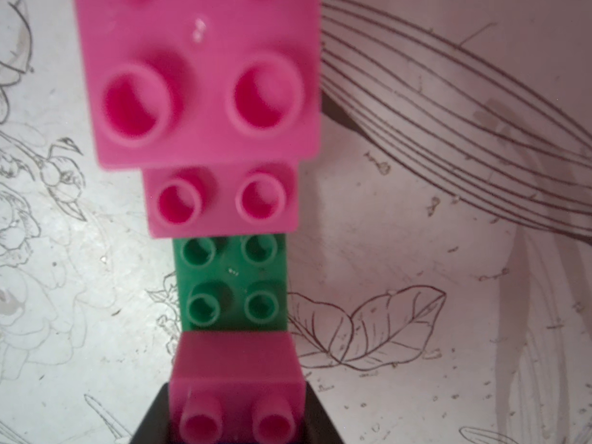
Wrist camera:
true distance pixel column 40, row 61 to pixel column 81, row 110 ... 1.7 centimeters
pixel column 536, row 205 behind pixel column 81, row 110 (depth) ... 3.4 centimeters
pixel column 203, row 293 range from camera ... 8.6 centimeters
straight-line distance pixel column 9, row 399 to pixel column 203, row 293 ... 9.9 centimeters
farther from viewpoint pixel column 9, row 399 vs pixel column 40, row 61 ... pixel column 9, row 399
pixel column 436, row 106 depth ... 10.8 centimeters
